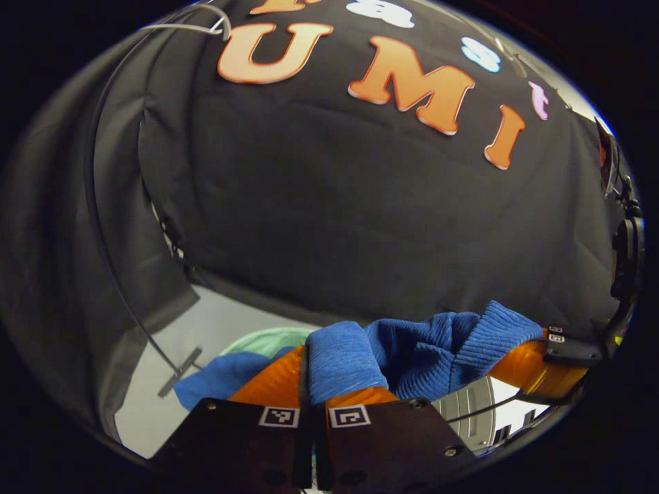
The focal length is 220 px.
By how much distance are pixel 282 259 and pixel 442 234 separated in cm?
60.7

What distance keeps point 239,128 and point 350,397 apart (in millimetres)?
726

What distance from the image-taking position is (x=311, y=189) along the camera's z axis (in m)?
0.66

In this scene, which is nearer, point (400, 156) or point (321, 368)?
point (321, 368)

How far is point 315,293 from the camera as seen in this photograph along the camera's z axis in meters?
0.90

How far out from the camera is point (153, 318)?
2.113ft

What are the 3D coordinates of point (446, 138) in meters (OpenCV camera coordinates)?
(0.377, -0.386, 0.544)

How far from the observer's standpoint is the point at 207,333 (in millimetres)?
729

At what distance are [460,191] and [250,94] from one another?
2.495 feet

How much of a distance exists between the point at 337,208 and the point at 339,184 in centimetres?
8.7

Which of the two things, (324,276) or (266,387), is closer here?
(266,387)

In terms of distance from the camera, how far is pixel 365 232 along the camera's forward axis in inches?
28.96

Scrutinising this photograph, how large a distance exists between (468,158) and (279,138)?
2.026 ft

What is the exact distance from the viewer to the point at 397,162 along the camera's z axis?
604mm

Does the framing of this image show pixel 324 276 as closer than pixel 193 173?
No

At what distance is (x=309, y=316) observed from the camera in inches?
36.30

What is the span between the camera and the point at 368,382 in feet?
0.29

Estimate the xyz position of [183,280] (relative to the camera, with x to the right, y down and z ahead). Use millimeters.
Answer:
(-629, 167, 790)

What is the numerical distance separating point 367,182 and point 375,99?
29.8cm

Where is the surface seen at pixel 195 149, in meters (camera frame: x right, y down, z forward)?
(-0.441, -0.375, 0.566)

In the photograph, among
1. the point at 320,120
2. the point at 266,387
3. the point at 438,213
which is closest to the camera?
the point at 266,387

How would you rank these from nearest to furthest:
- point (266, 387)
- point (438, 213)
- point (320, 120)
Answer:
point (266, 387) → point (320, 120) → point (438, 213)

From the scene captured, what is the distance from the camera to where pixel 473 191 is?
63.7 centimetres
